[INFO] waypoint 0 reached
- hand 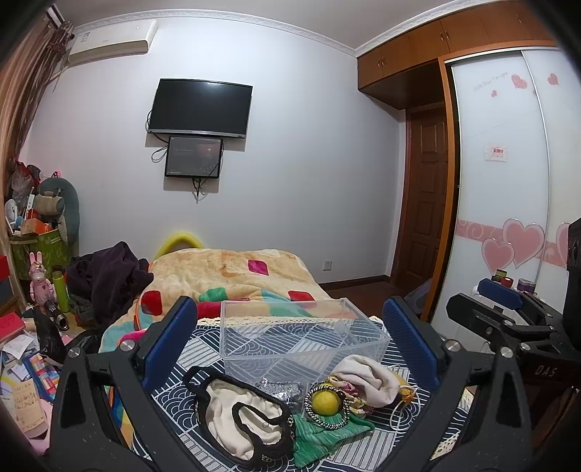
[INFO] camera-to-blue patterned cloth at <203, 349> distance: 13.0 inches
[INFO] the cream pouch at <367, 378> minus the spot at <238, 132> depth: -48.1 inches
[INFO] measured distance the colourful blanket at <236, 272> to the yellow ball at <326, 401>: 25.7 inches
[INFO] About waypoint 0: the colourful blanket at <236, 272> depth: 32.1 inches
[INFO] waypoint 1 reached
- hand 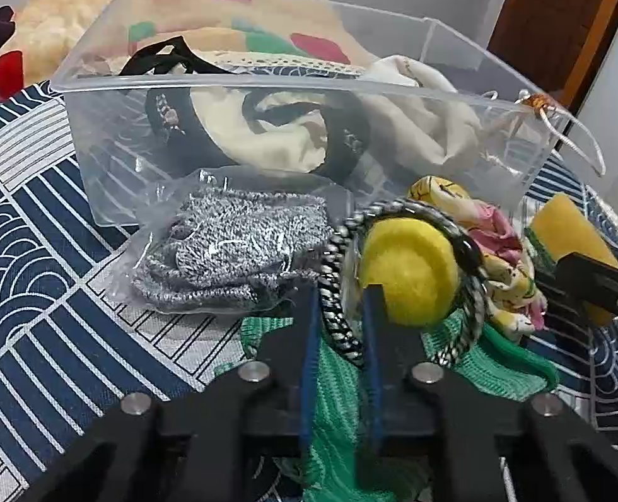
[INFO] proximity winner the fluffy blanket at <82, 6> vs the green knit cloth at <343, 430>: the green knit cloth
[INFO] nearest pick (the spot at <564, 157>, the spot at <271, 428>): the spot at <271, 428>
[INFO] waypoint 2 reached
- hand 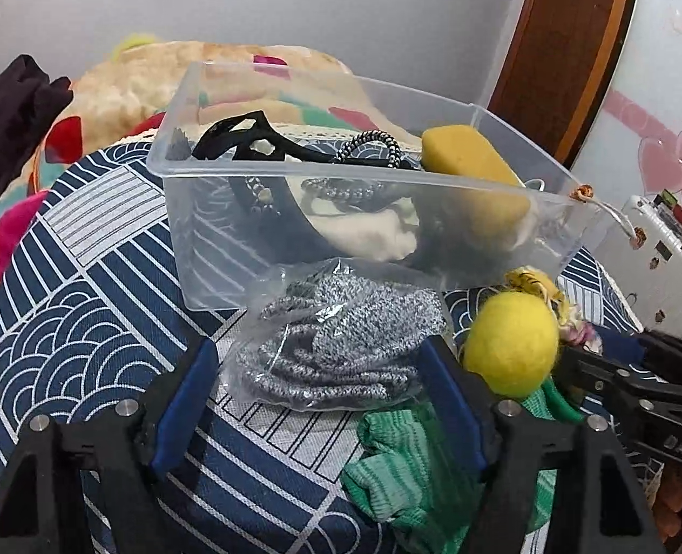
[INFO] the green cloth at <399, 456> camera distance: 3.9 inches
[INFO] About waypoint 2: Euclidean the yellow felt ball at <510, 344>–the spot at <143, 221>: 7.3 inches
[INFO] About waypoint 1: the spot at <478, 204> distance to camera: 5.1 inches
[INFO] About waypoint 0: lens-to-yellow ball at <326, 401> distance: 8.4 inches
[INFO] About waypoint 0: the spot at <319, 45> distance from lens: 61.8 inches
